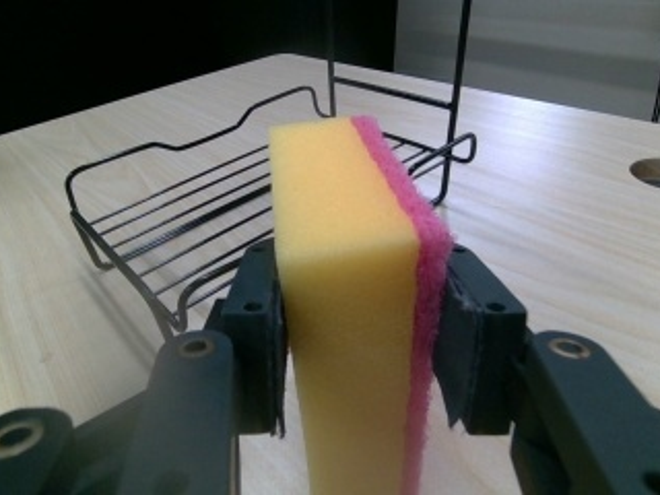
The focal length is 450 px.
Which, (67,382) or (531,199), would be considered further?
(531,199)

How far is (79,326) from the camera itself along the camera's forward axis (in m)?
0.229

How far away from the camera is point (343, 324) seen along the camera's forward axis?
84 mm

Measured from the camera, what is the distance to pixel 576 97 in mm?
1291

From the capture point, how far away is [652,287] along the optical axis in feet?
0.719

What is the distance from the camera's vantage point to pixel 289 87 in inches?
20.90

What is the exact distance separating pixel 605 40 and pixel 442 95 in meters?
1.006

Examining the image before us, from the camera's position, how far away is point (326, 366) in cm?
8.8

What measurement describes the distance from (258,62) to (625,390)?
668 millimetres

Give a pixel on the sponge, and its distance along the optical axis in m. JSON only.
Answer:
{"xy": [347, 289], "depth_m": 0.080}

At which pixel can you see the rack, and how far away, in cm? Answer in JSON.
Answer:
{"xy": [157, 217], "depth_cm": 31.2}

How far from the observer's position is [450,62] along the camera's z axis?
1509 millimetres

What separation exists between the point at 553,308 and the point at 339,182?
0.537 feet

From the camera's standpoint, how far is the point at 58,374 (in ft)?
0.672

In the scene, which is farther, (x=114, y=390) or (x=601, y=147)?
(x=601, y=147)

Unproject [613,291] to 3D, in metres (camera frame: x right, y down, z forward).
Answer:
(0.137, 0.021, 0.220)

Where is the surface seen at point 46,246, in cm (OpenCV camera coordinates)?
(-19.1, -0.1, 29.5)

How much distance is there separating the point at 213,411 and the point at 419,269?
4.2 centimetres

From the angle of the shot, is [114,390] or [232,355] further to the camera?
[114,390]
